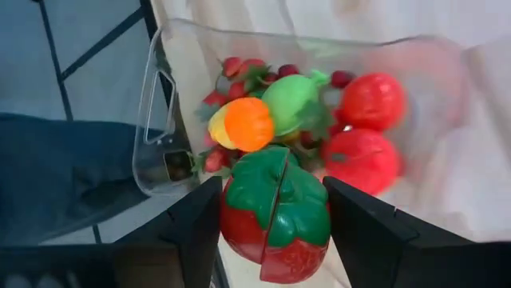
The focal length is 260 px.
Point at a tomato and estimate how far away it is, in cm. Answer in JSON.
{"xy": [373, 103], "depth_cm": 22.0}
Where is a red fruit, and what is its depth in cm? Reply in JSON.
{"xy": [341, 77], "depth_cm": 24.6}
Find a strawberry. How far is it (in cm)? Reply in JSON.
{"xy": [233, 61], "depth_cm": 30.9}
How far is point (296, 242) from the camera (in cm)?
7.9
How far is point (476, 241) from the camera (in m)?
0.226
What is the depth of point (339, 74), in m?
0.247
